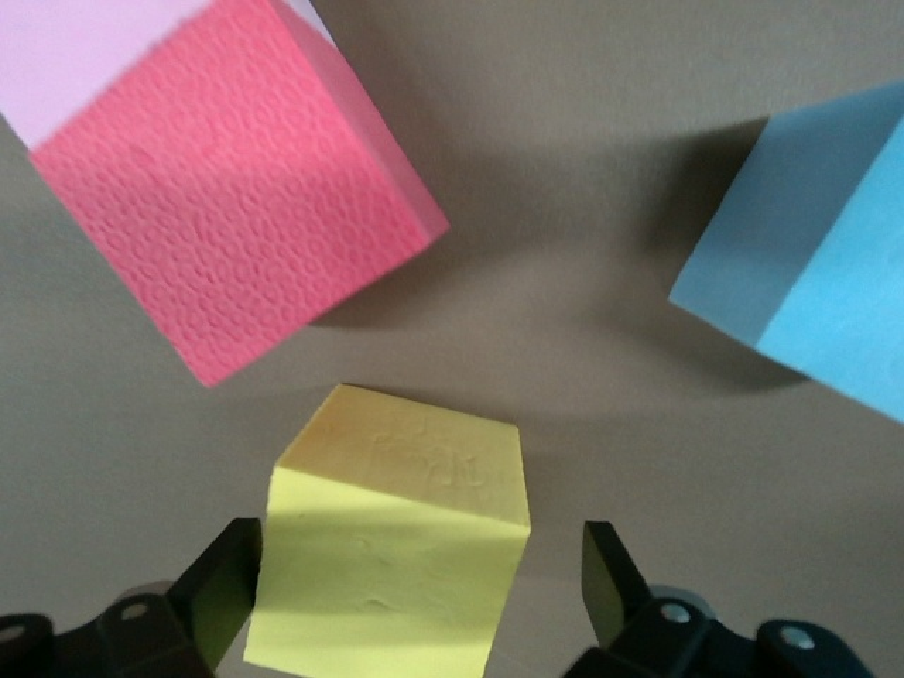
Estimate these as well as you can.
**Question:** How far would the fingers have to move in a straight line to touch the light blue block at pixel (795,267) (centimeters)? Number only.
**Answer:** 12.4

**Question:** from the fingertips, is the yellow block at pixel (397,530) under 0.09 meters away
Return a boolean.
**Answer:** true

